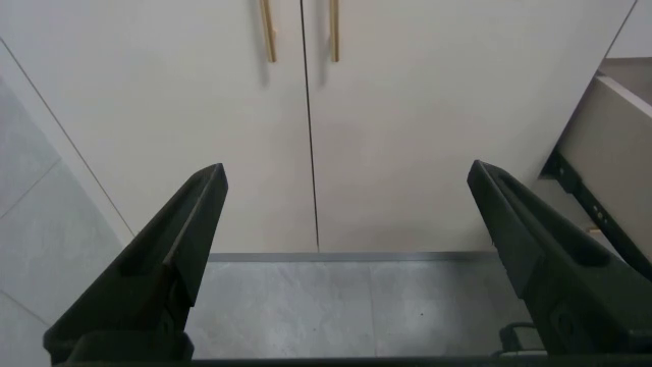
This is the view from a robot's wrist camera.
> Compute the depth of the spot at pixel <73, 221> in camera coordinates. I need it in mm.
I'd say 555 mm.
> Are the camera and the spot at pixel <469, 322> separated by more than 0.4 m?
yep
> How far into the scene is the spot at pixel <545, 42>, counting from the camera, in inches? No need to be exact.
About 16 in.
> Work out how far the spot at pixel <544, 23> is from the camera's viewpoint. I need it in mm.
Depth: 403 mm.
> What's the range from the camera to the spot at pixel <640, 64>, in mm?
About 450 mm from the camera.
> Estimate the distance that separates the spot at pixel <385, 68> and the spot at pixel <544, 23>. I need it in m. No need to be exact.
Looks like 0.20 m.
